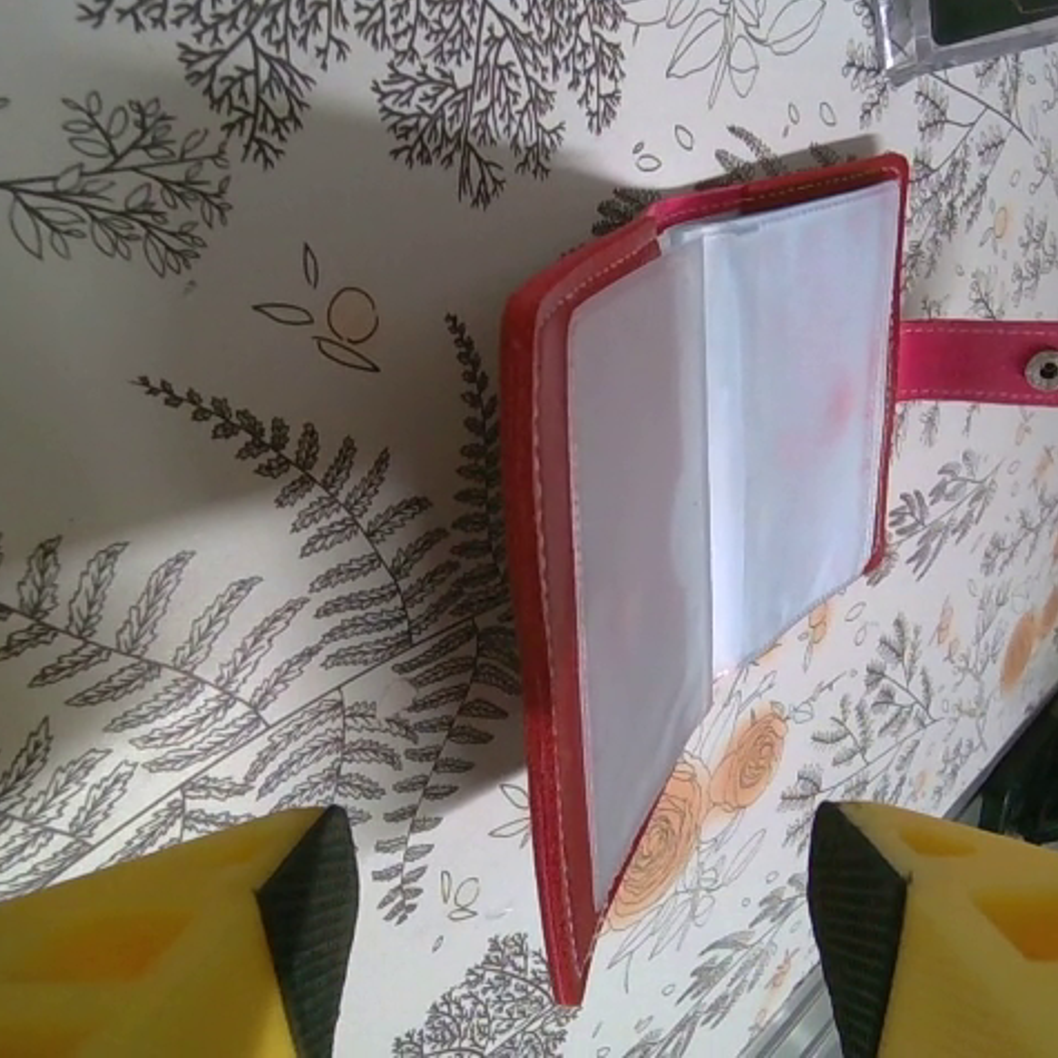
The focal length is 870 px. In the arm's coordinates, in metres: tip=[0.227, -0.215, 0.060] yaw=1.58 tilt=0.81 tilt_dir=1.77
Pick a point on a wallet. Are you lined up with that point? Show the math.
Wallet: pixel (709, 366)
Going straight down, the gripper lands at: (339, 691)
Error right in the picture ≈ 0.070 m
Error up in the picture ≈ 0.040 m
Picture right, in the arm's axes = (cos(yaw), sin(yaw)) = (cos(1.58), sin(1.58)) = (-0.009, 1.000)
Picture up, in the arm's axes = (-sin(yaw), cos(yaw)) = (-1.000, -0.009)
Move = error right × picture right + error up × picture up = 0.070 × (-0.009, 1.000) + 0.040 × (-1.000, -0.009) = (-0.041, 0.070) m
Target = tip + move = (0.227, -0.215) + (-0.041, 0.070) = (0.186, -0.145) m
Distance to move = √((-0.041)² + 0.070²) = 0.081 m
Lined up (within 0.02 m)? 0.081 ≥ 0.02, so no
